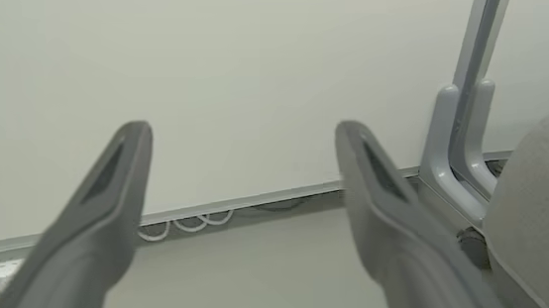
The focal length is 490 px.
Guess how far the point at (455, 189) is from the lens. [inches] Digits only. 33.7
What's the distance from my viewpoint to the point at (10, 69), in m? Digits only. 0.554
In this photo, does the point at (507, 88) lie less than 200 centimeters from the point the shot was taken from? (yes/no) yes
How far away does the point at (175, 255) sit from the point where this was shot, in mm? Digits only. 790
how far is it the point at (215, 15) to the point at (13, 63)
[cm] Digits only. 24.8
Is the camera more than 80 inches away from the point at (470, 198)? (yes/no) no
